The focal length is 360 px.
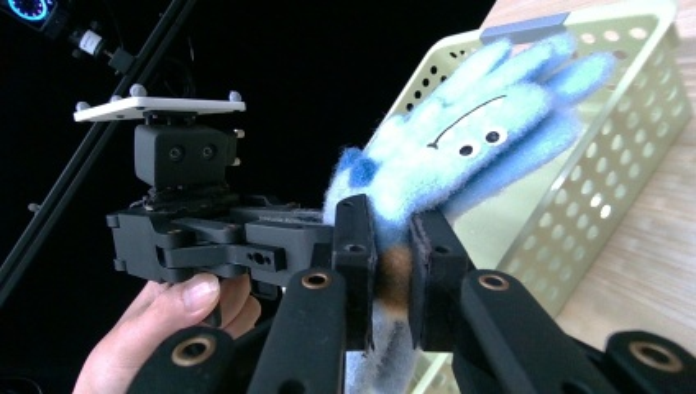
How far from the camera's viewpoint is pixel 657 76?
0.193 meters

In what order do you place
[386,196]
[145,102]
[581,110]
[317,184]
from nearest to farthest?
[386,196]
[145,102]
[581,110]
[317,184]

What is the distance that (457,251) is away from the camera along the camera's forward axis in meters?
0.072

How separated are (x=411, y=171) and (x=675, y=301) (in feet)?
0.634

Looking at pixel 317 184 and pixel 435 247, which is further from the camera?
pixel 317 184

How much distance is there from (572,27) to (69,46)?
87.8cm

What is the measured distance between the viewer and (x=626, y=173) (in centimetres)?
21.1

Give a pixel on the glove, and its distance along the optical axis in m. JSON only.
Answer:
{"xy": [468, 148], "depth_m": 0.087}

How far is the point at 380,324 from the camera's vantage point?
0.304ft

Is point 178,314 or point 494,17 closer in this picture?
point 178,314

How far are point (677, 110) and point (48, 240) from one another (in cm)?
101.3

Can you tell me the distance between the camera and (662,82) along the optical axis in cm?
19.8

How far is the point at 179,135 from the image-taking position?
0.183 meters

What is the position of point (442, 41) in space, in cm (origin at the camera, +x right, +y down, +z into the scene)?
(9.4, -15.4, 35.2)

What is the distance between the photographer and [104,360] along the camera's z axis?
17.8 centimetres

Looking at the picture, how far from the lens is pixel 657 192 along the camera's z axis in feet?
0.718

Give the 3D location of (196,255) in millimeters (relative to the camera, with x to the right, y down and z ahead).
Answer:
(-62, 24, 146)

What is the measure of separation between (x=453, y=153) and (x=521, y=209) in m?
0.229
